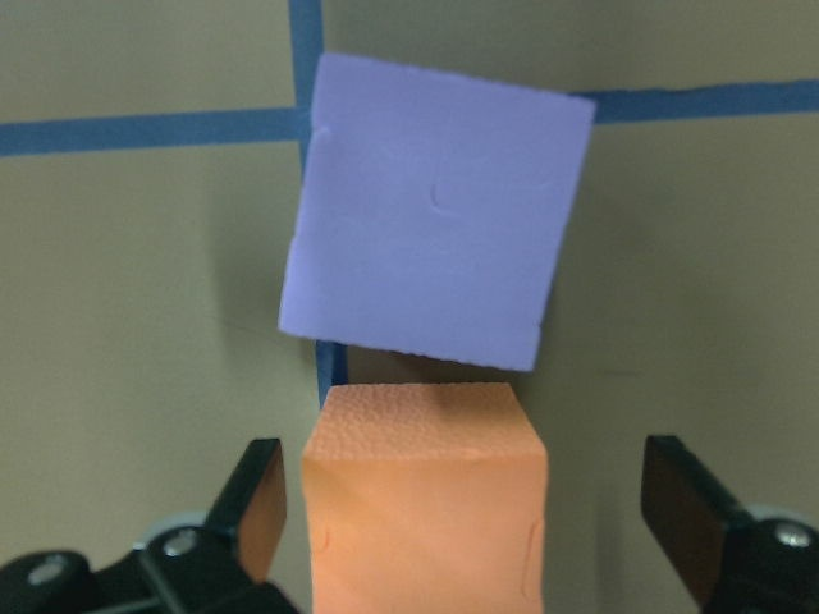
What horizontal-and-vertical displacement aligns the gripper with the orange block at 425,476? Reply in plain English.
Needs 0.4 in to the left and 0.0 in down to point at the orange block at 425,476.
